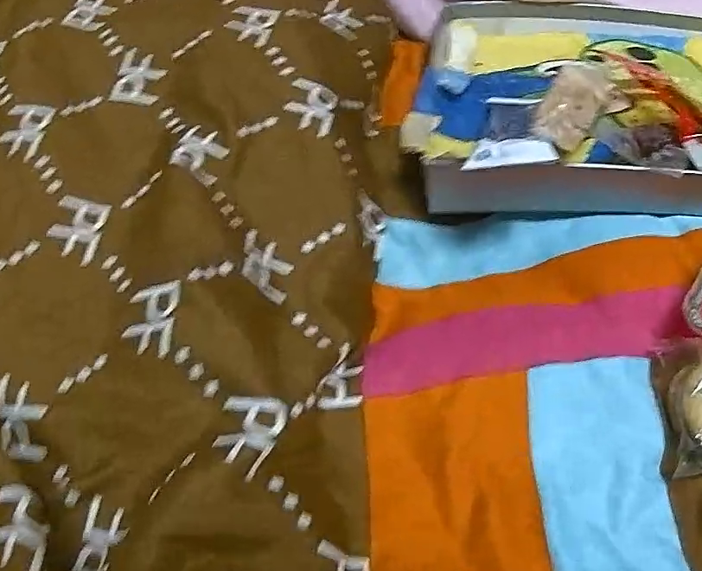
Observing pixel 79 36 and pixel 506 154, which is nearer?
pixel 506 154

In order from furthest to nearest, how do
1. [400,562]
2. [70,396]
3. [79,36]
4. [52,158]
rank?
[79,36], [52,158], [70,396], [400,562]

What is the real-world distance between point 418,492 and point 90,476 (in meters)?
0.136

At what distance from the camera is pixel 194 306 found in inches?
10.54

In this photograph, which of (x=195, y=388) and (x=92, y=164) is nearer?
(x=195, y=388)

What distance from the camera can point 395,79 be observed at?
45.2 centimetres

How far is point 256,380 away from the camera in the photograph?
0.255 m

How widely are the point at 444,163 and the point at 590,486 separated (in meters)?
0.183

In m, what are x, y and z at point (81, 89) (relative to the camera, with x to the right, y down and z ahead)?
(-0.156, -0.116, 0.336)

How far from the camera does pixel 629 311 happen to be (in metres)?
0.295

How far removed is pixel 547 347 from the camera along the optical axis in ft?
0.943

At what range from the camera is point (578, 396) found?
0.890 ft

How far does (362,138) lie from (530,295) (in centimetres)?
13.8

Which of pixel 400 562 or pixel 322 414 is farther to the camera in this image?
pixel 322 414

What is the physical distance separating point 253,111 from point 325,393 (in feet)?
0.527

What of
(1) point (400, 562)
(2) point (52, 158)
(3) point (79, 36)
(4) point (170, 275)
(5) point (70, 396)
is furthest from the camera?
(3) point (79, 36)

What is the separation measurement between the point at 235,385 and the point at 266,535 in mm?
61

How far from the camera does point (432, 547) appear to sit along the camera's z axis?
0.236 m

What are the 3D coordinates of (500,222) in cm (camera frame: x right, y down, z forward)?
(8.6, -3.8, 37.1)

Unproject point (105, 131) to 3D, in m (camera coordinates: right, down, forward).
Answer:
(-0.135, -0.088, 0.330)

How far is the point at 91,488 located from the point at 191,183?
15.3 centimetres

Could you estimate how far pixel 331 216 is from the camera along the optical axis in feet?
1.100

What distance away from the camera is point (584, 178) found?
0.330 m
